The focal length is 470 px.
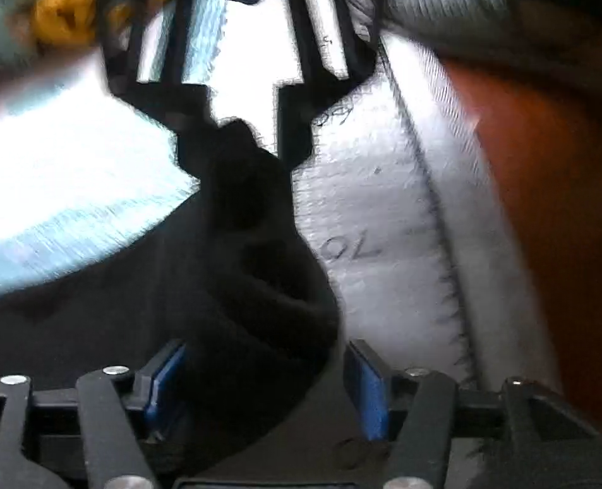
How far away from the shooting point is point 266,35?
0.369 metres

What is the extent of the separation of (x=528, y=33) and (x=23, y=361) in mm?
370

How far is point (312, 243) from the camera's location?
234mm

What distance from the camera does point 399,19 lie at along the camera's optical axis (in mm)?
326

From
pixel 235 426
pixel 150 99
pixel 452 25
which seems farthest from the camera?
pixel 452 25

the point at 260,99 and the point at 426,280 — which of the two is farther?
the point at 260,99

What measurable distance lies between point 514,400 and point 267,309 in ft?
0.306

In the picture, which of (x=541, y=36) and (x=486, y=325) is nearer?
(x=486, y=325)

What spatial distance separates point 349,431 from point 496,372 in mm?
68

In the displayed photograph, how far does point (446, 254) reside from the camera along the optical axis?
21.6cm

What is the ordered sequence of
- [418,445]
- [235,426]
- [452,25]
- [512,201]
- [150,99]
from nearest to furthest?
[418,445], [235,426], [150,99], [512,201], [452,25]

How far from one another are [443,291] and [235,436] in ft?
0.364

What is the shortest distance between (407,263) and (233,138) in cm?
9.8

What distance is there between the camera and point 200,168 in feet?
0.655

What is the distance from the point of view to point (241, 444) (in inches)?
6.21

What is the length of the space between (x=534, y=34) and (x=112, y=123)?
32.2 centimetres

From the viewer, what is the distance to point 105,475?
0.060 meters

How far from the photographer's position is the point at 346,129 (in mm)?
279

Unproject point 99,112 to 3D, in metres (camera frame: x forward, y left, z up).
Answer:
(0.355, 0.167, 0.111)

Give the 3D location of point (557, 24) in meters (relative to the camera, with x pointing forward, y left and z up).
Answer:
(0.254, -0.175, 0.145)

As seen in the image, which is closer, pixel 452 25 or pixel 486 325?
pixel 486 325

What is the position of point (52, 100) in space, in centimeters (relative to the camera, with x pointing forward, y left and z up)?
(38.9, 23.7, 13.9)

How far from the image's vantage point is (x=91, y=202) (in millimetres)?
291
